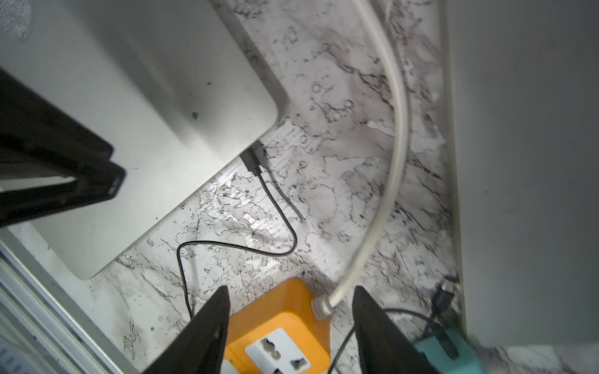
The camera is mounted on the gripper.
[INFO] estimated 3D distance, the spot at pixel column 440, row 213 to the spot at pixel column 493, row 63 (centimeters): 8.3
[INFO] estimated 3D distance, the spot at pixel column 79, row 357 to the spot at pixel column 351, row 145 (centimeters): 32.1
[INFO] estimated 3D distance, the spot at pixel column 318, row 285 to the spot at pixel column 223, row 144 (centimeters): 11.9
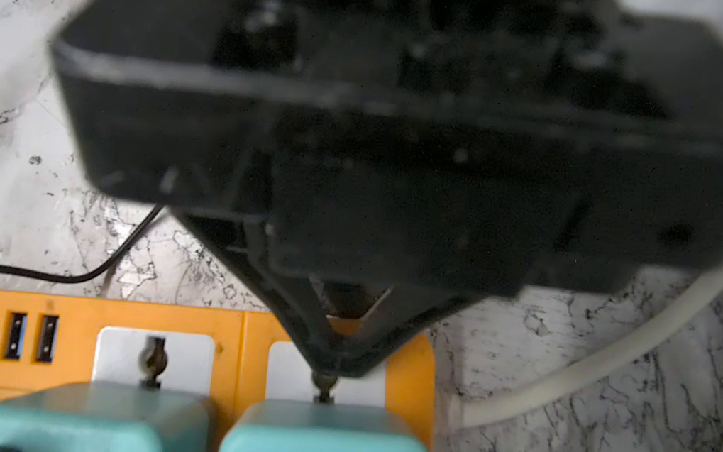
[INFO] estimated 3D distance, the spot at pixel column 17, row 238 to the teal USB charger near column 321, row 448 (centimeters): 14.6
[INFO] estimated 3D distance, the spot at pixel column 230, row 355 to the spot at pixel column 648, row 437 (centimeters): 14.6
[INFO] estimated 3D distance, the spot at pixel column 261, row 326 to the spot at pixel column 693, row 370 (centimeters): 15.4
